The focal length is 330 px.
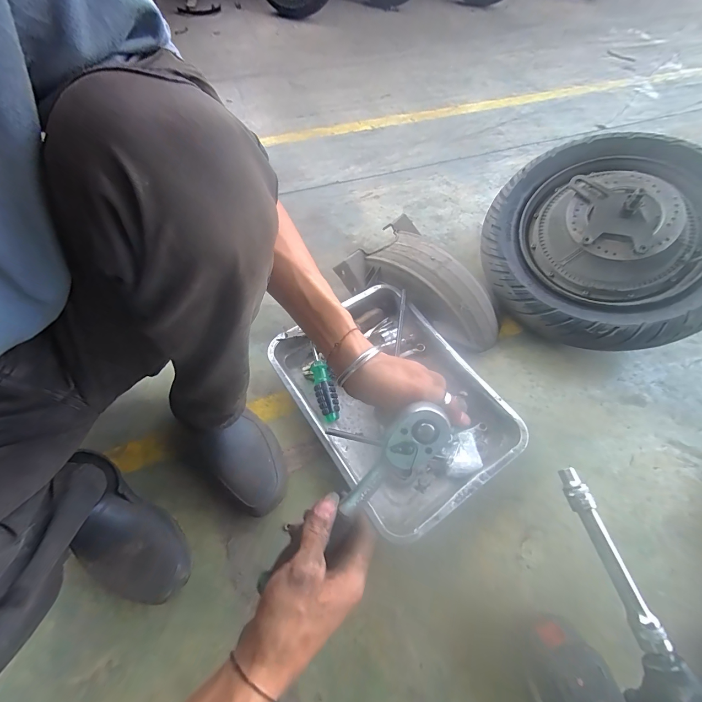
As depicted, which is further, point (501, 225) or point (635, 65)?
point (635, 65)

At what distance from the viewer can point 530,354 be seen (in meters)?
0.654

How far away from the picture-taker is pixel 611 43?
144.5 cm

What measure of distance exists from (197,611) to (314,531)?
31.8 cm

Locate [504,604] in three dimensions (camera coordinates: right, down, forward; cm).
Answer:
(21.2, 35.1, 45.2)

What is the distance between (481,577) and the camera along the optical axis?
46.9 cm

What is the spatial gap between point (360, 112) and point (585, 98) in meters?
0.816

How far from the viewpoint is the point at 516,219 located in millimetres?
679

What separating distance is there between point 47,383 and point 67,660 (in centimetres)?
36.4

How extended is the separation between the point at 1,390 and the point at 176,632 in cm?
36.8

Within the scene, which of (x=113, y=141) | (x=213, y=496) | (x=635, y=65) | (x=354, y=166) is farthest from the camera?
(x=635, y=65)

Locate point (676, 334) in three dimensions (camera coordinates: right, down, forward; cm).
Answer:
(56.1, -2.9, 56.3)

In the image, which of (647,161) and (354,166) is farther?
(354,166)

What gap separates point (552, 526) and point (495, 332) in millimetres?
345

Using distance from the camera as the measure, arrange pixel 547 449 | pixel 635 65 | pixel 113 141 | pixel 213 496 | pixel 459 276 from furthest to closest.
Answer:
1. pixel 635 65
2. pixel 459 276
3. pixel 547 449
4. pixel 213 496
5. pixel 113 141

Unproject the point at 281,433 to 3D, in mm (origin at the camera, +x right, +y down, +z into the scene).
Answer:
(-119, 140, 556)

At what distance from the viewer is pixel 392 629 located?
43.0 cm

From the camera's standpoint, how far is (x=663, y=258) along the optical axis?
58.8 cm

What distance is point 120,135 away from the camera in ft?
0.492

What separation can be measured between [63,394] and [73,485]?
10.9 centimetres

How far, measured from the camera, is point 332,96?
1146 mm

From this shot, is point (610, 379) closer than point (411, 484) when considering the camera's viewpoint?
No

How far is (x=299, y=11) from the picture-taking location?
1542 mm
